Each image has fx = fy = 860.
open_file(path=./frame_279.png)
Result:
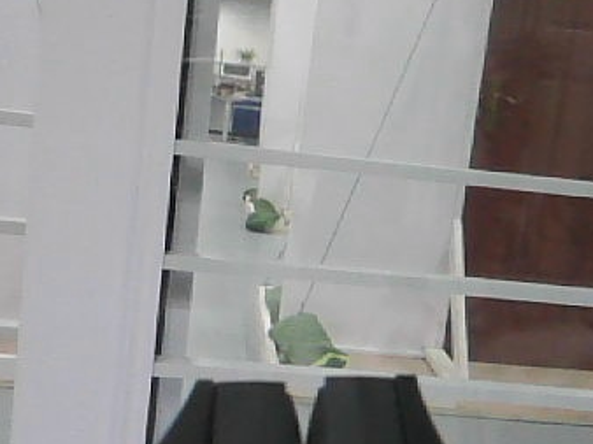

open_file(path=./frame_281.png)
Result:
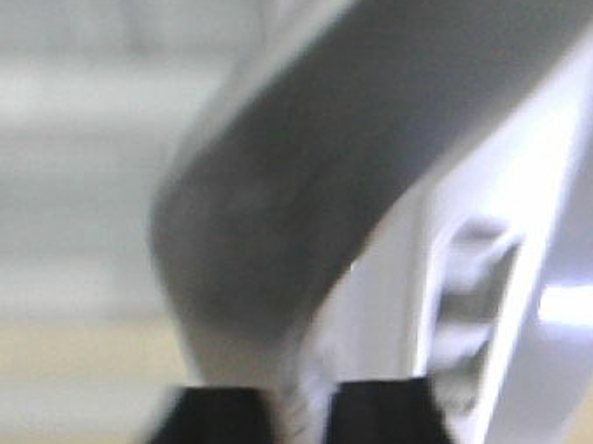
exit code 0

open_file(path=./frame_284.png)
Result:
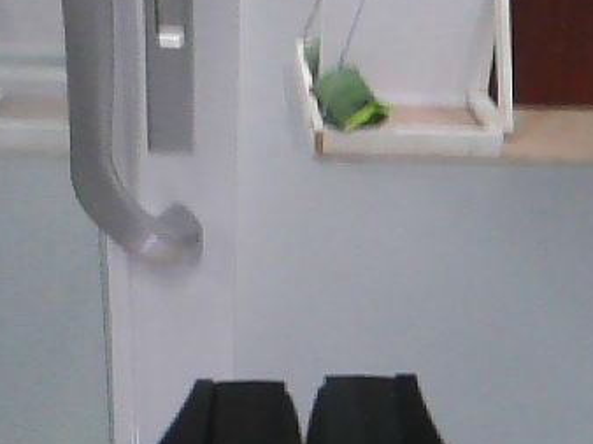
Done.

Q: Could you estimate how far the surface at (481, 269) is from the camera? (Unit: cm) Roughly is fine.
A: 214 centimeters.
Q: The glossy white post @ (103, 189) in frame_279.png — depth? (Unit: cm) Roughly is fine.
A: 47 centimeters.
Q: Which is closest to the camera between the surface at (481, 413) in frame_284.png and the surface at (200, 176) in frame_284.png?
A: The surface at (200, 176) in frame_284.png.
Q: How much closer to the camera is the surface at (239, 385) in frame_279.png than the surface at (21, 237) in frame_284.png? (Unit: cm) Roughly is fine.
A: 43 centimeters.
